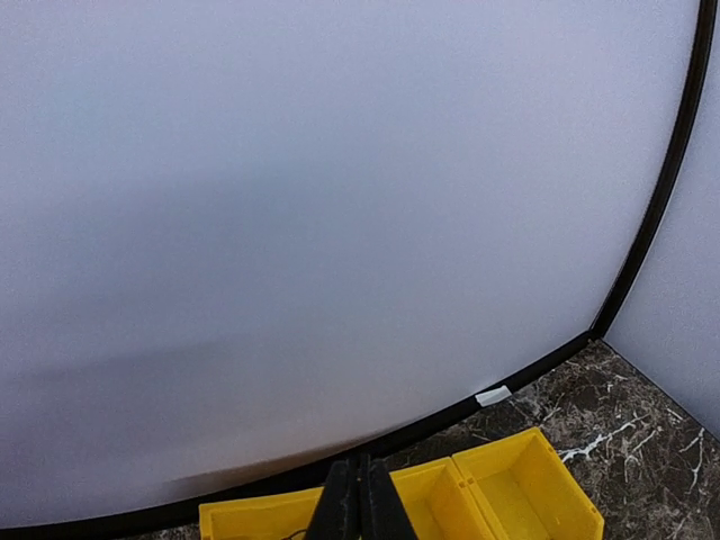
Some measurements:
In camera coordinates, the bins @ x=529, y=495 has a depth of 368mm.
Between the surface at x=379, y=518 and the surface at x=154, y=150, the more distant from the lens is the surface at x=154, y=150.
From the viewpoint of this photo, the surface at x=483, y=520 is 283mm away.
